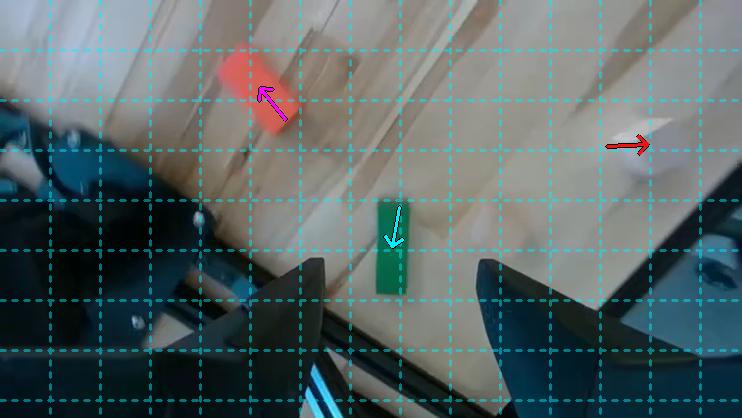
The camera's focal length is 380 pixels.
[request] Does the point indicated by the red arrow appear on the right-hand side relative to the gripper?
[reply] Yes
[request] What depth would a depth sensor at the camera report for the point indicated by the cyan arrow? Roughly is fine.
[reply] 298 mm
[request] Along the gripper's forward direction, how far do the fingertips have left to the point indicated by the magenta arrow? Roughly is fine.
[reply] 183 mm
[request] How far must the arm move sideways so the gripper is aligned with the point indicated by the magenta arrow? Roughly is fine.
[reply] 91 mm left
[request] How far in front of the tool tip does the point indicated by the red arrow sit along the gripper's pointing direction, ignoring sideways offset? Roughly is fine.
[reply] 159 mm
